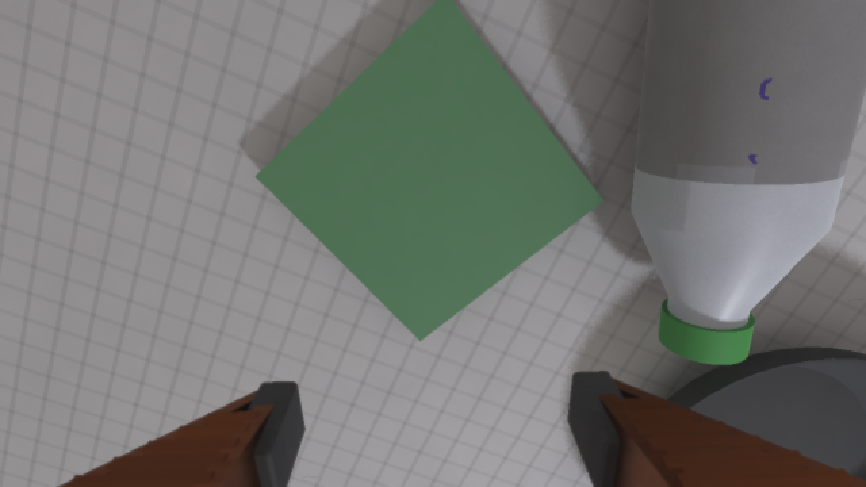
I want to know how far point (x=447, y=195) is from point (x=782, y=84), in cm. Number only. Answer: 11
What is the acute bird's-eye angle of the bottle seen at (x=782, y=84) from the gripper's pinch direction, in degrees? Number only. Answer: 89
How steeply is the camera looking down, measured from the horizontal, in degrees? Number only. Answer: 71
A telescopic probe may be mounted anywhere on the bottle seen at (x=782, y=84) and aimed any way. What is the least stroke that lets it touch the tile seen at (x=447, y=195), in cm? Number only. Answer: 1
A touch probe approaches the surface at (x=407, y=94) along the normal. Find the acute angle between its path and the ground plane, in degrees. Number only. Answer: 90
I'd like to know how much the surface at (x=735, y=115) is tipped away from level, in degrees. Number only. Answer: 36
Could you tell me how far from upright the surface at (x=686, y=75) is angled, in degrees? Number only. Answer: 28
